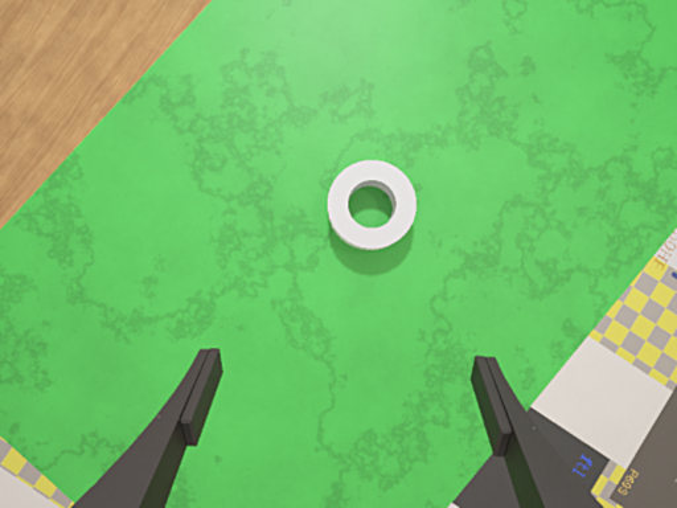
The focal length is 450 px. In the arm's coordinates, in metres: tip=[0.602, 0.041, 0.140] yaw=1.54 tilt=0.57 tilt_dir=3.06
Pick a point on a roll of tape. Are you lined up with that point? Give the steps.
Roll of tape: at (380, 180)
Going straight down, the gripper lands at: (336, 308)
Gap right in the picture ≈ 0.025 m
Gap up in the picture ≈ 0.085 m
Picture right, in the arm's axes = (cos(yaw), sin(yaw)) = (cos(1.54), sin(1.54)) = (0.031, 1.000)
Picture up, in the arm's axes = (-sin(yaw), cos(yaw)) = (-1.000, 0.031)
Move = gap right × picture right + gap up × picture up = 0.025 × (0.031, 1.000) + 0.085 × (-1.000, 0.031) = (-0.084, 0.028) m
New position = tip + move = (0.602, 0.041) + (-0.084, 0.028) = (0.518, 0.069) m
Distance to move = √((-0.084)² + 0.028²) = 0.089 m
Lined up (within 0.02 m)? 0.089 ≥ 0.02, so no
